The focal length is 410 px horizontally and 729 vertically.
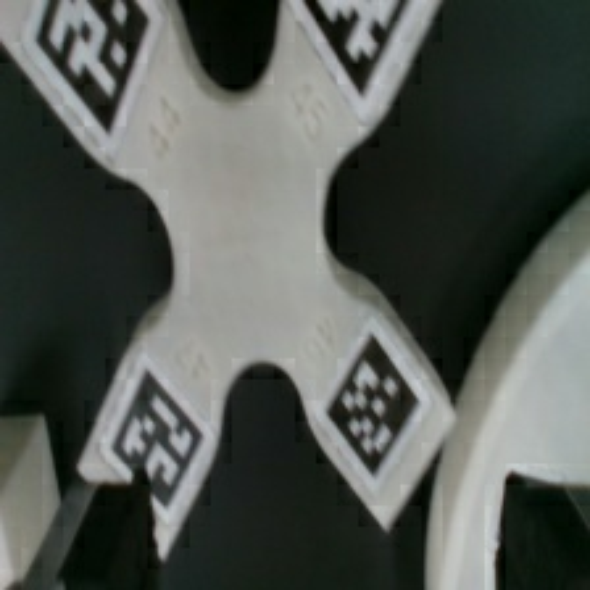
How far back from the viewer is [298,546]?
7.21 inches

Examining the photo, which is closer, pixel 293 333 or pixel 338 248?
pixel 293 333

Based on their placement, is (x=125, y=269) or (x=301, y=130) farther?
(x=125, y=269)

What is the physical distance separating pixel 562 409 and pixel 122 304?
173mm

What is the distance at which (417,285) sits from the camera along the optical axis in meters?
0.157

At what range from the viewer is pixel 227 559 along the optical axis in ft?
0.605

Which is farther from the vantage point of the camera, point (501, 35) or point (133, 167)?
point (501, 35)

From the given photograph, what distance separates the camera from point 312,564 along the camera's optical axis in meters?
0.185

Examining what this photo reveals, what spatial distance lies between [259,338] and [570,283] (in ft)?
0.345

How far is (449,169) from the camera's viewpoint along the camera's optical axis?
0.147 metres

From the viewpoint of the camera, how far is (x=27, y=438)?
160mm

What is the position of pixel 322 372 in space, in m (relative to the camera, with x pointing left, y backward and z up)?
(-0.007, -0.121, -0.014)

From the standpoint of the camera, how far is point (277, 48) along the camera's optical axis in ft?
0.334

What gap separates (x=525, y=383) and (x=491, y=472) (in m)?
0.025

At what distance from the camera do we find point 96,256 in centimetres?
15.4

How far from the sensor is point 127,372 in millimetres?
121

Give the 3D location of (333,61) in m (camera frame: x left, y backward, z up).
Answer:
(-0.008, -0.102, 0.032)

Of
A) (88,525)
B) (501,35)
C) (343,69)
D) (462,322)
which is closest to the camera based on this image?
(88,525)

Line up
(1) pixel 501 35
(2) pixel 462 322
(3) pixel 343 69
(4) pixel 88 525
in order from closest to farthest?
(4) pixel 88 525 < (3) pixel 343 69 < (1) pixel 501 35 < (2) pixel 462 322

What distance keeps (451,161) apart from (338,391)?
0.211ft

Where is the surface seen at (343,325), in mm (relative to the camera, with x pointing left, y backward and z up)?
(-13, -118, -6)

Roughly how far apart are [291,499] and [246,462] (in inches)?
0.85

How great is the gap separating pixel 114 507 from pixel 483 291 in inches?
5.25
